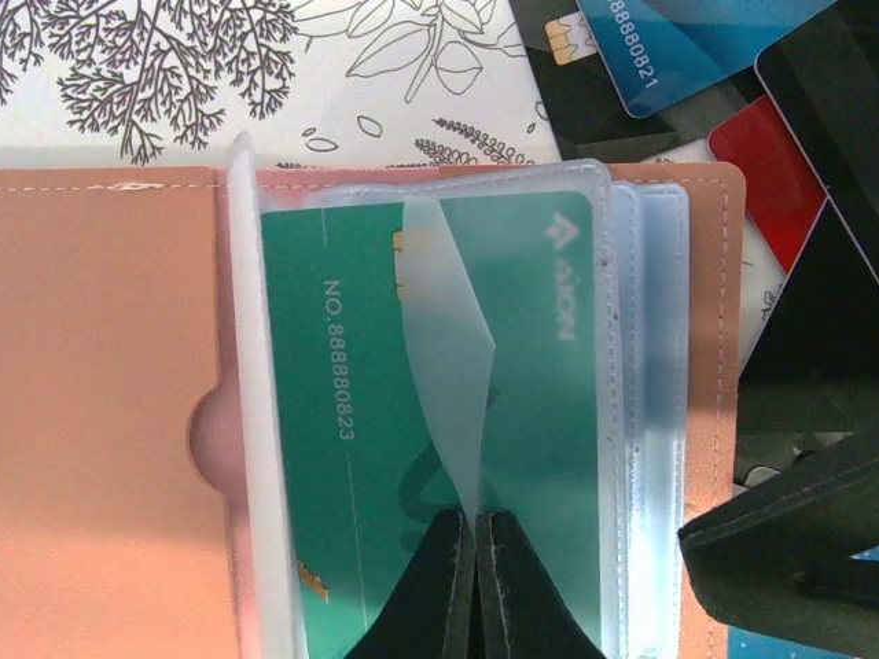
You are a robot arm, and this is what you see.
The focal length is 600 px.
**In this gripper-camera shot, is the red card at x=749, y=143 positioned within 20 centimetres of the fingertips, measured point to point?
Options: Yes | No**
Yes

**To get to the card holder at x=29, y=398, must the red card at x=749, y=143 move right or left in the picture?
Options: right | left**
left

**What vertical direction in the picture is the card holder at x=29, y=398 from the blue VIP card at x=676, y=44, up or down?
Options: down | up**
down

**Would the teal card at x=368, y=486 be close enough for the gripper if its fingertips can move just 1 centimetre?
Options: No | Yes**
No

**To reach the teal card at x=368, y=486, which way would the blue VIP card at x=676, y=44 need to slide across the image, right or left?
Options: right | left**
left

